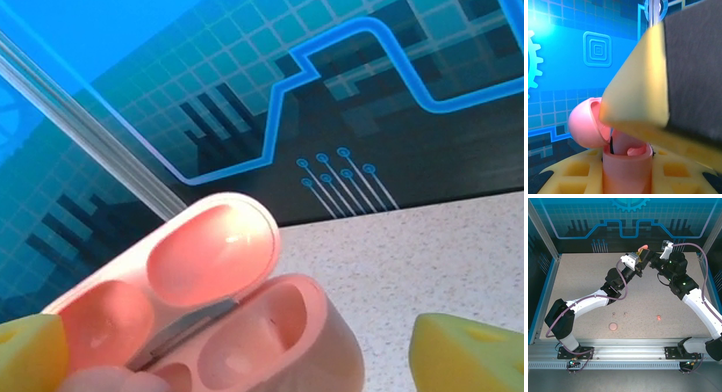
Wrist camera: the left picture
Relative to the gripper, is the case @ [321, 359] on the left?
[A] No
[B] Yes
A
